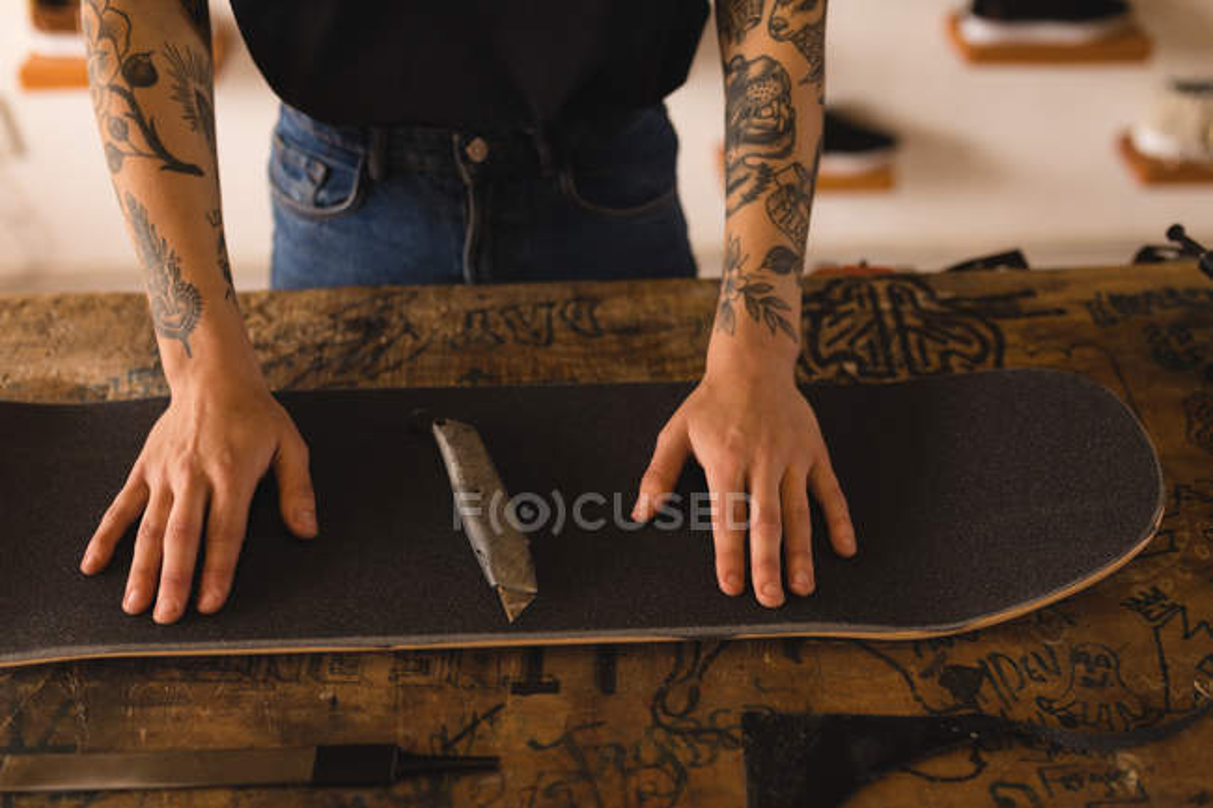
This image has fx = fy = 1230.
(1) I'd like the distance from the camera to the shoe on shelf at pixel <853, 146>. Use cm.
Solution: 189.5 centimetres
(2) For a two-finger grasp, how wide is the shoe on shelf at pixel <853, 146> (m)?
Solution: 0.113 metres
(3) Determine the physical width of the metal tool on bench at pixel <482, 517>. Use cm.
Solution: 3.5 centimetres
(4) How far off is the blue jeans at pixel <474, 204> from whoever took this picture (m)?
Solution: 1.069 metres
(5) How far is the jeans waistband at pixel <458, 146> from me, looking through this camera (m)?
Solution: 1.042 metres
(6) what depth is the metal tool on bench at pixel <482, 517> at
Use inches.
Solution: 33.7 inches
